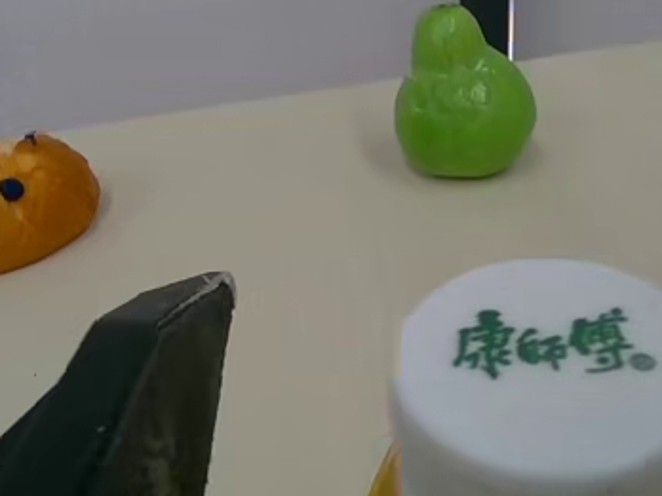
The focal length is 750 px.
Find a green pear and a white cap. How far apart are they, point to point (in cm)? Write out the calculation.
Green pear: at (467, 109), depth ≈ 36.9 cm
White cap: at (550, 438), depth ≈ 6.6 cm
Gap across the image ≈ 7.9 cm
Depth gap = 36.9 − 6.6 = 30.3 cm
Straight-line distance = √(gap across the image² + depth gap²) = √(7.9² + 30.3²) = 31.3 cm
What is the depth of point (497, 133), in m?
0.377
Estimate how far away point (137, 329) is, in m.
0.075
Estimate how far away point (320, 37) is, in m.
0.647
